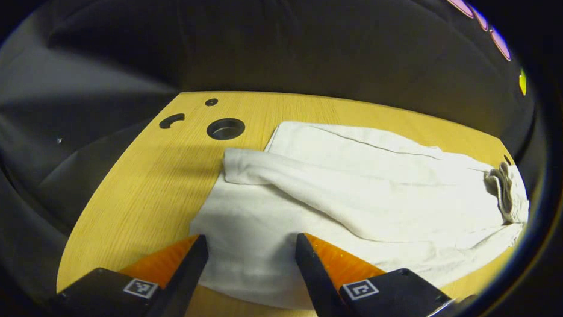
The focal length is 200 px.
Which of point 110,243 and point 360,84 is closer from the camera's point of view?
point 110,243

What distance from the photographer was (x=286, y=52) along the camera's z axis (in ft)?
0.857

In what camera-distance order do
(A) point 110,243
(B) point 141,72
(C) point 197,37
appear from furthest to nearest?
(B) point 141,72 > (C) point 197,37 > (A) point 110,243

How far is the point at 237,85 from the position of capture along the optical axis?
33.0 centimetres

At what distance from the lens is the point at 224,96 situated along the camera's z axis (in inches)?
13.28

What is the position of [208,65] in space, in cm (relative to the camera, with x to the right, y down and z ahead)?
(-12.0, -18.2, 27.9)

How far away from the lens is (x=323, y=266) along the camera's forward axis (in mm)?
99

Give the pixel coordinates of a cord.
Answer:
[498, 185]

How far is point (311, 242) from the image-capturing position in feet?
0.424

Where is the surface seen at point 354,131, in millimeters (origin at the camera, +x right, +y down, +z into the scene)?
(105, -42, 257)

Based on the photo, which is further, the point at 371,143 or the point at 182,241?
the point at 371,143

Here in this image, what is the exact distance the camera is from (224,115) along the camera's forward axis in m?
0.285

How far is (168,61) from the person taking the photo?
0.253 meters

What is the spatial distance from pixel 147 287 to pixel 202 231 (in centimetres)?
8.9

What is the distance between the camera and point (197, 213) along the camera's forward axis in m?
0.155

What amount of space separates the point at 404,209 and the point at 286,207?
129mm

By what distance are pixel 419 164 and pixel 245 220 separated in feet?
0.798

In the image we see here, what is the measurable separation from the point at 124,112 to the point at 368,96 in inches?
19.63

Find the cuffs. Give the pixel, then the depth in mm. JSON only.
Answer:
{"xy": [237, 167], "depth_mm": 185}
